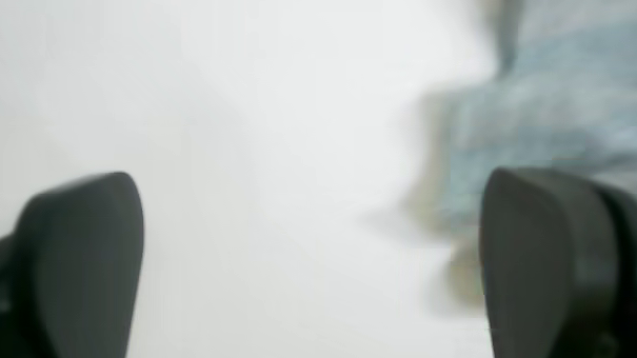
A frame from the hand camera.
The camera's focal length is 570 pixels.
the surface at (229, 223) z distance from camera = 27 cm.
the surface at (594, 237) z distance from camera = 7 cm.
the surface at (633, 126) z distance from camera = 22 cm.
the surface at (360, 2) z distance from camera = 26 cm.
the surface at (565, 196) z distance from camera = 8 cm.
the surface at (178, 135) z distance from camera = 28 cm.
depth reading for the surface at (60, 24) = 30 cm.
